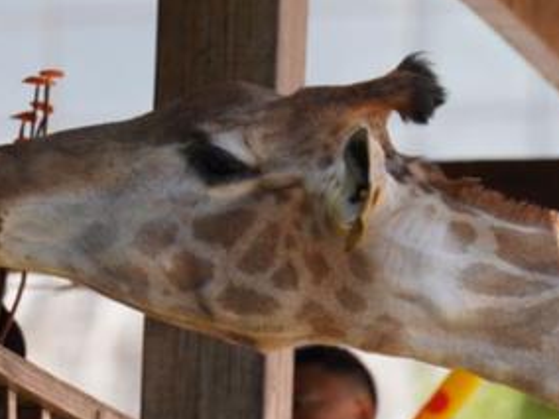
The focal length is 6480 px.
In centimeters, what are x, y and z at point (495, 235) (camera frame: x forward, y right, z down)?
(1295, 43, 5)

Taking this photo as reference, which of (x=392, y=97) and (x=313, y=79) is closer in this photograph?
(x=392, y=97)

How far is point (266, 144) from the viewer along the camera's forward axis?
12.7 m

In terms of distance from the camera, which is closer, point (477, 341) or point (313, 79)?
point (477, 341)

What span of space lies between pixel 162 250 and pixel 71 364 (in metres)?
40.6

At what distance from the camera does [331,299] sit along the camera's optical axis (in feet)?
42.4

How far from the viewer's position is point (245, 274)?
42.1 ft

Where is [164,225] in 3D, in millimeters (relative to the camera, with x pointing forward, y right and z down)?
(12772, -227, 31)

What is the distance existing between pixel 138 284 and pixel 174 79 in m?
0.94

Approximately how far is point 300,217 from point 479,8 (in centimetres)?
339

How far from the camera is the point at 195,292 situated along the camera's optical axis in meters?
12.9

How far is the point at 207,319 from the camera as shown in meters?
12.9

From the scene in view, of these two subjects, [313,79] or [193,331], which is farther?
[313,79]

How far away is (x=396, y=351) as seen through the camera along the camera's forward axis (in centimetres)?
1289

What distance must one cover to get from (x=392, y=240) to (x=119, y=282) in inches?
22.4

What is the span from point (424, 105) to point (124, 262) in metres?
0.67

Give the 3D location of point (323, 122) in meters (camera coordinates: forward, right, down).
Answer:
(12.69, 0.09, -0.17)

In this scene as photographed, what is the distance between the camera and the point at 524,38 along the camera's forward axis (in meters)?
16.6

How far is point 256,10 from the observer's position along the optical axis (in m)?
13.4

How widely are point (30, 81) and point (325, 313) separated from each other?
762mm

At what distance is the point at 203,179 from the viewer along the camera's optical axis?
1282 cm
